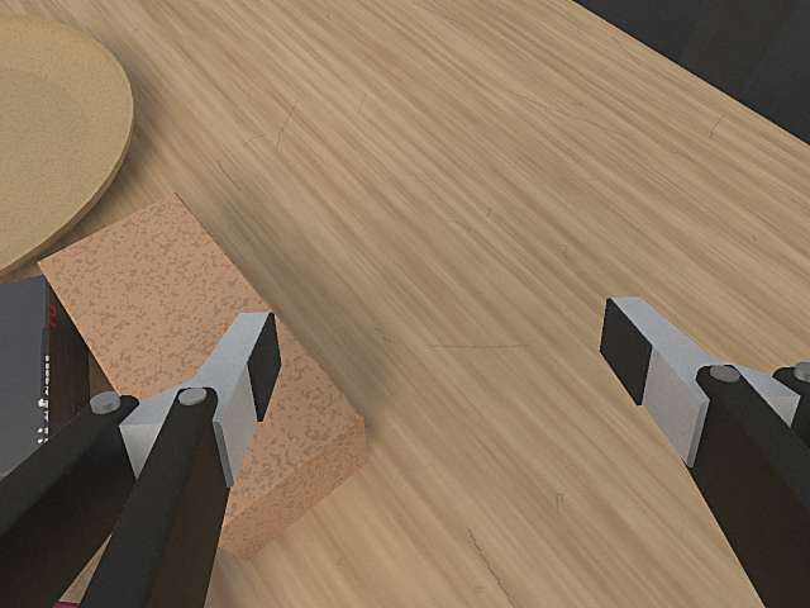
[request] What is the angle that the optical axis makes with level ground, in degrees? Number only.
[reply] 58
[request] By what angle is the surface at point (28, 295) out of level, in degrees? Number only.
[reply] 0
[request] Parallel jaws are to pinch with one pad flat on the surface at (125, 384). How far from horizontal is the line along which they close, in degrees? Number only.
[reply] 90
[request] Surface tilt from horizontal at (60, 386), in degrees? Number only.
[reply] 90
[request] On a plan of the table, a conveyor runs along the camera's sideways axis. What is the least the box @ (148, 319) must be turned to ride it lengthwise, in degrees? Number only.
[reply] 50
